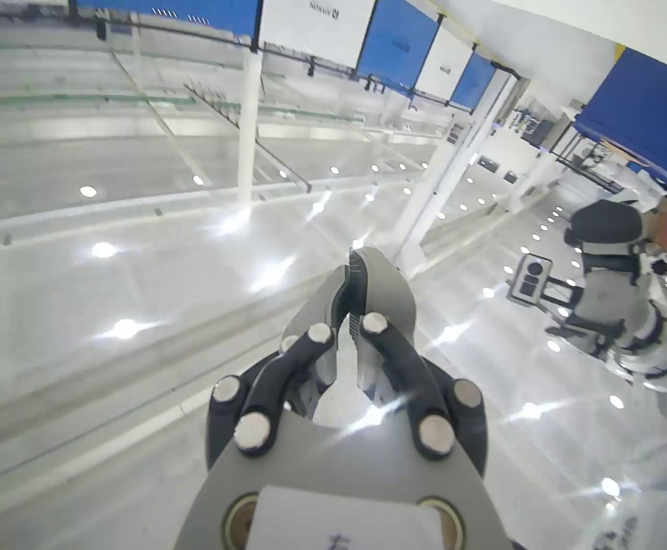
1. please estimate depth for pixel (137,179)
Roughly 396 cm.
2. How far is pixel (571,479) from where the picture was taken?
I'd say 309 cm.
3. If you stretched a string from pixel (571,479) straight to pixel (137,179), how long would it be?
Somewhere around 783 cm.
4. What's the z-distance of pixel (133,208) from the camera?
The depth is 384 cm.
